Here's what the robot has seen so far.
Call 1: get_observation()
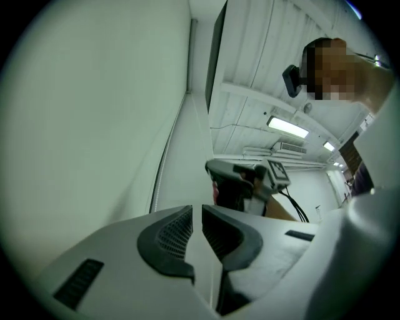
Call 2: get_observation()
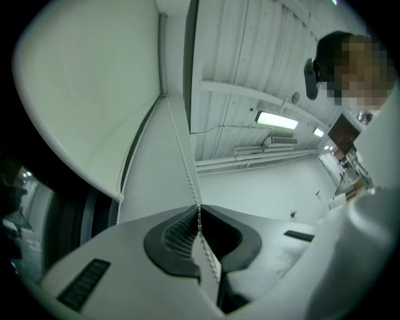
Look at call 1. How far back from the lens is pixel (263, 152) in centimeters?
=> It's about 212.0 cm away.
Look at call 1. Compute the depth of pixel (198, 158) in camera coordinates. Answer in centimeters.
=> Roughly 42.9 cm.
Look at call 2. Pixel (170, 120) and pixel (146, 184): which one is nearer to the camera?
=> Pixel (146, 184) is in front.
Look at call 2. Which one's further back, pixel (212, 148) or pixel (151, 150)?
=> Looks like pixel (212, 148).
